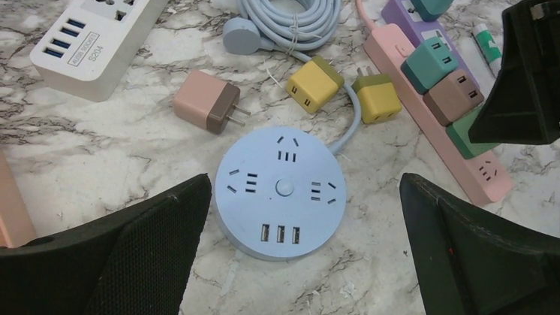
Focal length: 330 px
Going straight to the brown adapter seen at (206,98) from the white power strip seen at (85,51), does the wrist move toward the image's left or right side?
right
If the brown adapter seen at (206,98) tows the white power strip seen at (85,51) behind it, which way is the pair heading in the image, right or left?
right
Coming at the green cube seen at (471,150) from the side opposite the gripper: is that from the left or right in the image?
right
